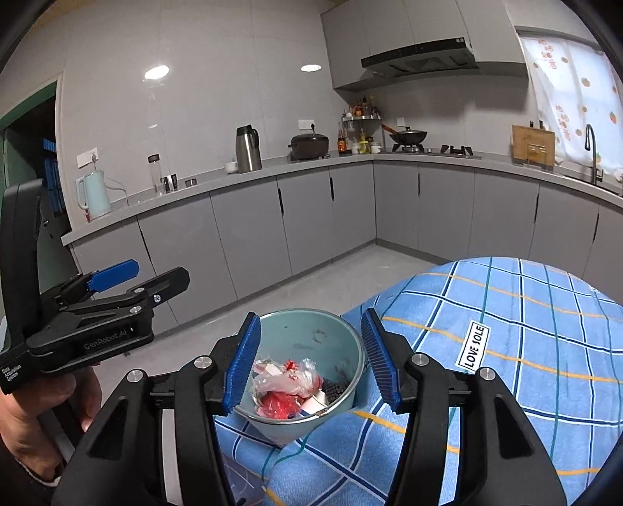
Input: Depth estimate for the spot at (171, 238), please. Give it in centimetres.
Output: roughly 104.5 cm
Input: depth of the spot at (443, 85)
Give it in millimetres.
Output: roughly 1386 mm
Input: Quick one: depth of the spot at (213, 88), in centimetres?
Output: roughly 135.5 cm
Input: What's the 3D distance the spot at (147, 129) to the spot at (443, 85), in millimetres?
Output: roughly 2296 mm
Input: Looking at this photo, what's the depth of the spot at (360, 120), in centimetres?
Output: roughly 207.6 cm
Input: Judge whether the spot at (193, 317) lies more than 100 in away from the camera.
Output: no
